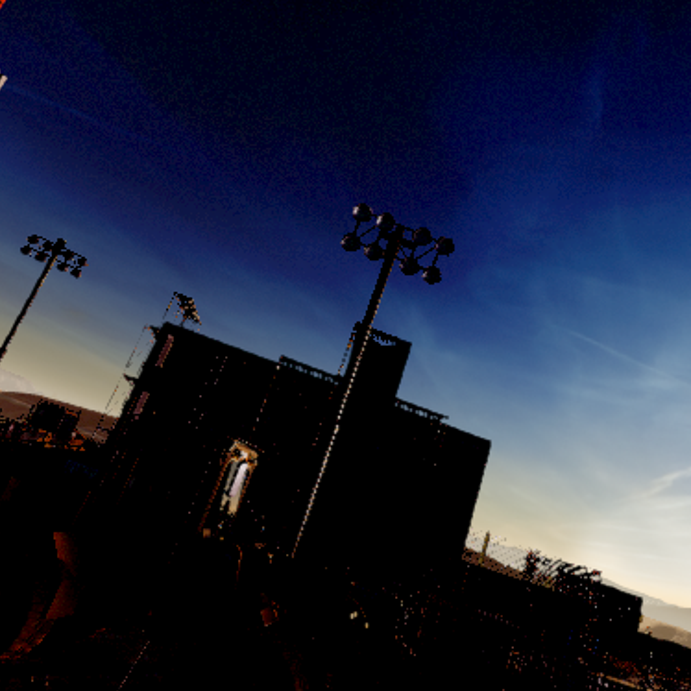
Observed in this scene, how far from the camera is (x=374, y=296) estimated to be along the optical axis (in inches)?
618

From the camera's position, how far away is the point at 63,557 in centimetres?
931

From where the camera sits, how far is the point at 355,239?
15618 mm

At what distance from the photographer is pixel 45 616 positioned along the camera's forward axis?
8.91m

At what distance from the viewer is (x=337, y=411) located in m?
14.9

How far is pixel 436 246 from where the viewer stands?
1541 cm
